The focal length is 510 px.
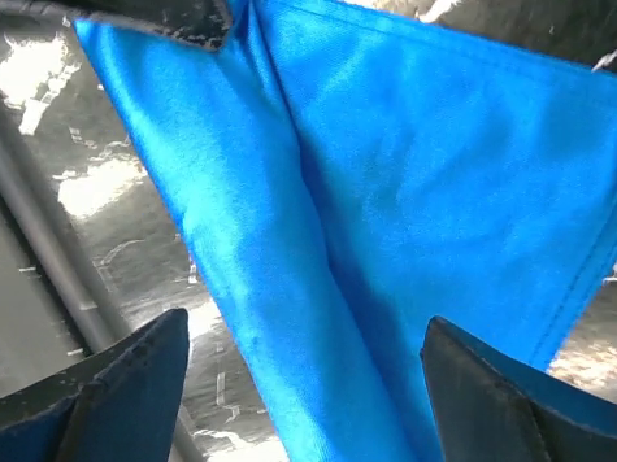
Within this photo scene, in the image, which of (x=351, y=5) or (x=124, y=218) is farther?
(x=124, y=218)

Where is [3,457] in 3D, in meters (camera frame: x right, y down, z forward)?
(-0.037, 0.027, 0.059)

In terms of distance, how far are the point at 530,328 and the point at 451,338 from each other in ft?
0.208

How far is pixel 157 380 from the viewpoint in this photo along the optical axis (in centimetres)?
11.9

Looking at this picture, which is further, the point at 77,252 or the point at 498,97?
the point at 77,252

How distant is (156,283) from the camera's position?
0.746ft

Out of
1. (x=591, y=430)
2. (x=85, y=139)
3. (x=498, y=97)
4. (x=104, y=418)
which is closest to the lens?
(x=591, y=430)

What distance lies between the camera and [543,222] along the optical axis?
0.522ft

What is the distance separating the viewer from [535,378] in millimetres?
94

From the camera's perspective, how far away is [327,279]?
176 mm

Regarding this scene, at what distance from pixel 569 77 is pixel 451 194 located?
0.047m

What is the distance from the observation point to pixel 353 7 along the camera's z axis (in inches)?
6.57

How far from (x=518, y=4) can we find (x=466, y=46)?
1.7 centimetres

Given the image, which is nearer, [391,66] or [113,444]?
[113,444]

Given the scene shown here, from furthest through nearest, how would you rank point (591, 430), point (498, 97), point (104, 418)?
point (498, 97) > point (104, 418) > point (591, 430)

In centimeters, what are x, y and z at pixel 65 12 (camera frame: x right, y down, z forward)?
(-6.8, -6.1, 14.3)

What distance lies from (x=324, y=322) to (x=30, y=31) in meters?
0.176

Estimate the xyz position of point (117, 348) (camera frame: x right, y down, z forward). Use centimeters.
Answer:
(-4.3, 2.6, 11.1)

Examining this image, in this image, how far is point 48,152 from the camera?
232mm

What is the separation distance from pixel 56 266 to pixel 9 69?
0.306 feet

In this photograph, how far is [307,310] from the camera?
17.0 centimetres

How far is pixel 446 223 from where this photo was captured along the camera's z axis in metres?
0.172

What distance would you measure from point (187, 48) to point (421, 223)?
3.80 inches
